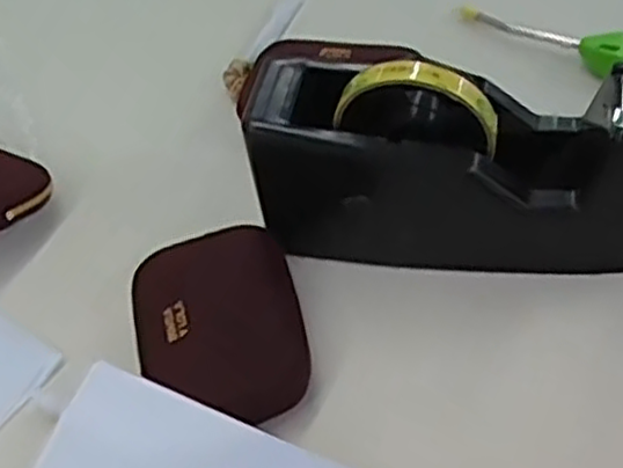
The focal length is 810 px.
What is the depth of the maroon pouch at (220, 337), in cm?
41.4
